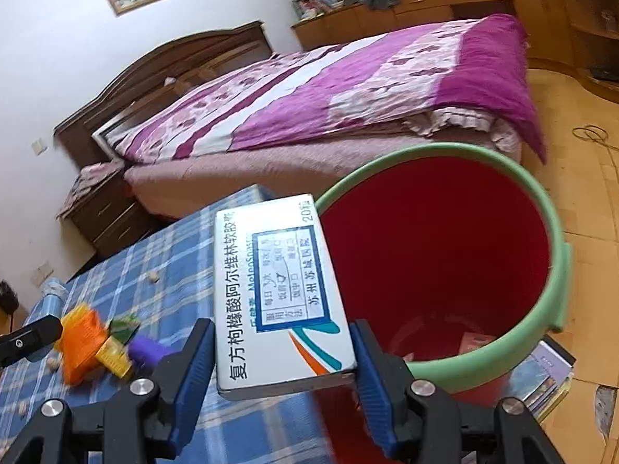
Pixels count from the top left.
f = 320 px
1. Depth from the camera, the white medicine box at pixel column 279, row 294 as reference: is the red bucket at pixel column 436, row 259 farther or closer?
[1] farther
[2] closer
1
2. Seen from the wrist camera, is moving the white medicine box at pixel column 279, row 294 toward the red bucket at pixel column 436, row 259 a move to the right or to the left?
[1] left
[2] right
2
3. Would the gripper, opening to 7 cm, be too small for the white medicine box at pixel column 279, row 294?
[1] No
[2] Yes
1
